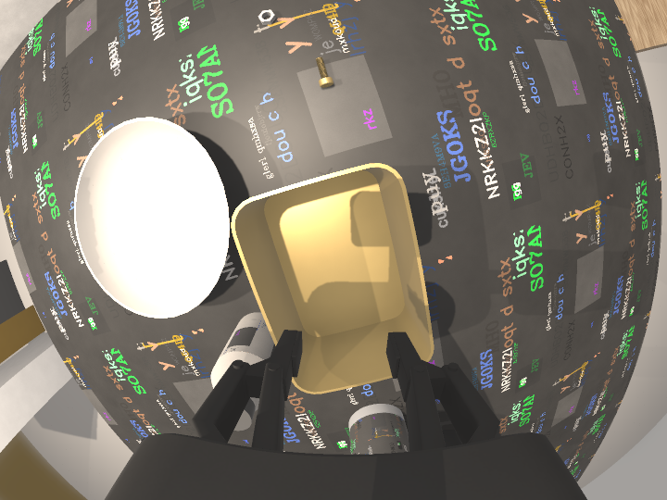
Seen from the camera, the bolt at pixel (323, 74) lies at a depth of 20 cm.
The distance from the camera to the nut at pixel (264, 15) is 19 cm.
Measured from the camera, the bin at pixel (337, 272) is 25 cm away.
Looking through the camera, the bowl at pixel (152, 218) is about 23 cm away.
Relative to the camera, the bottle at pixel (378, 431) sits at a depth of 25 cm.
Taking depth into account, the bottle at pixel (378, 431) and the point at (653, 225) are 51 cm apart.
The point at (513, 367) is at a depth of 29 cm.
